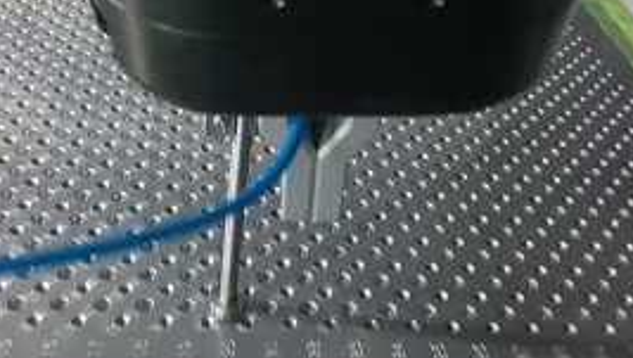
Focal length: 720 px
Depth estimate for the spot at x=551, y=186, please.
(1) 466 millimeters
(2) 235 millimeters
1

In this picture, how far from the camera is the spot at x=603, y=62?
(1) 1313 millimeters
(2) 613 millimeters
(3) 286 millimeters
2

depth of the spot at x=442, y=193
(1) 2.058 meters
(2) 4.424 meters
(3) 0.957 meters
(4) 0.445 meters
4

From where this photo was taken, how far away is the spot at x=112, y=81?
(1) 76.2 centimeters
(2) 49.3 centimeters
2

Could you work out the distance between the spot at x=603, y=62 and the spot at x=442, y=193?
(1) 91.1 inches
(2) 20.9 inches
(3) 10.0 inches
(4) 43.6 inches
3

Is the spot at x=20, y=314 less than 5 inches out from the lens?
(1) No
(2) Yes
1

